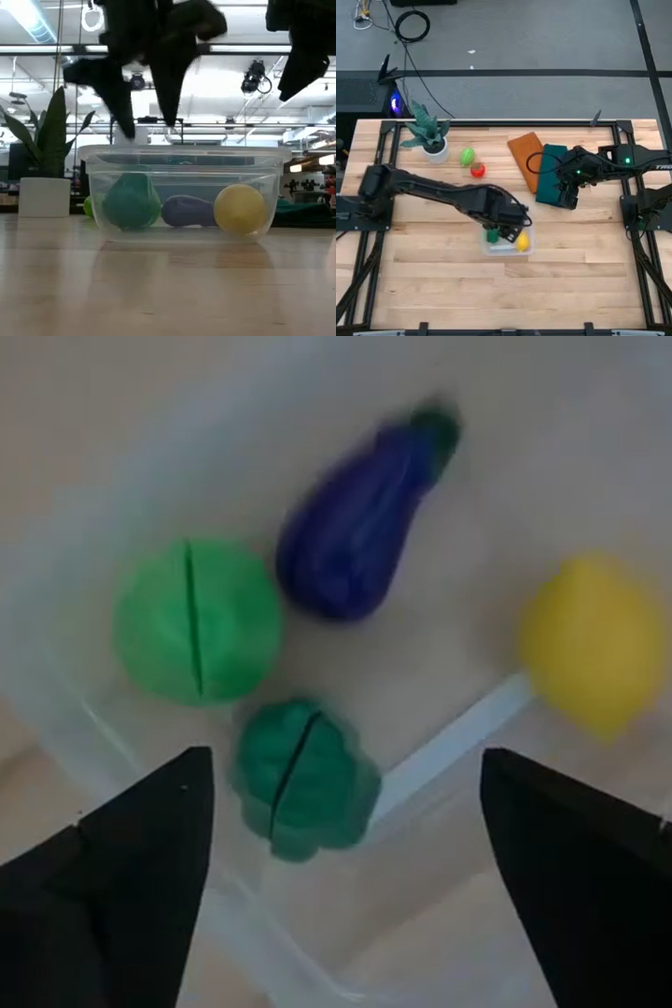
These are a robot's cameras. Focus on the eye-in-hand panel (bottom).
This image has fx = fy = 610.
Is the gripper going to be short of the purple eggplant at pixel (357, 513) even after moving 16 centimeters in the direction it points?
No
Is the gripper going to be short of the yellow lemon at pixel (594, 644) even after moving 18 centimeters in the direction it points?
No
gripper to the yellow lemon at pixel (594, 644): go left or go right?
right
